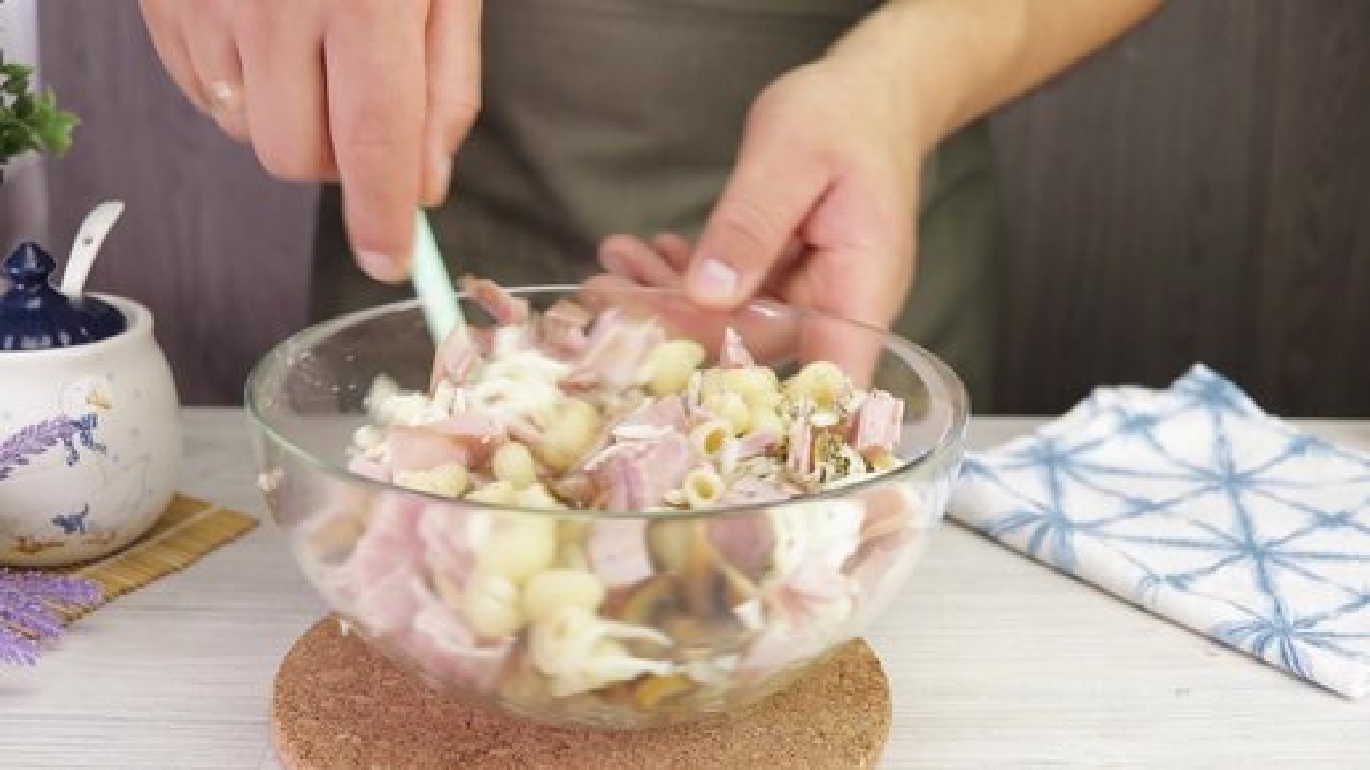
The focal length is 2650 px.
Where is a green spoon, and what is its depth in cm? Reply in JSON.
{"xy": [434, 285], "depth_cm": 96.7}
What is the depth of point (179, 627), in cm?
95.0
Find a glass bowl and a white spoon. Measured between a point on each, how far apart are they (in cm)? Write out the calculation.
Glass bowl: pixel (683, 574), depth ≈ 79.2 cm
White spoon: pixel (88, 245), depth ≈ 98.0 cm
Offset in the image plane ≈ 24.5 cm
Depth offset = 98.0 − 79.2 = 18.8 cm
Distance = √(offset in the image plane² + depth offset²) = √(24.5² + 18.8²) = 30.9 cm
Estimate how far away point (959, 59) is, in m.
1.216
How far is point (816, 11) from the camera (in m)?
1.340
